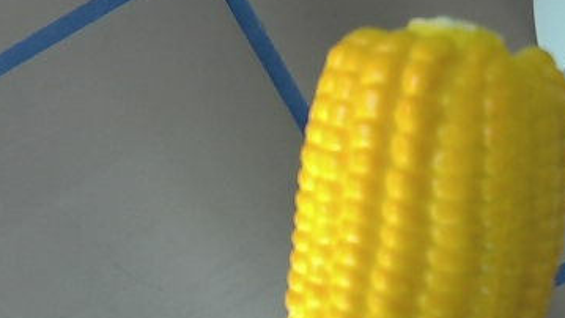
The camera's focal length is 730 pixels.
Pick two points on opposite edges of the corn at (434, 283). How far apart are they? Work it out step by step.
Actual size ~ 4.9 cm
Opposite edges: (289, 269), (549, 295)
Size in pixels = sqrt((549 - 289)**2 + (295 - 269)**2) = 261 px
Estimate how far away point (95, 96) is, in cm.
36.9
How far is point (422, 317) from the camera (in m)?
0.125
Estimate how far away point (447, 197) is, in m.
0.123
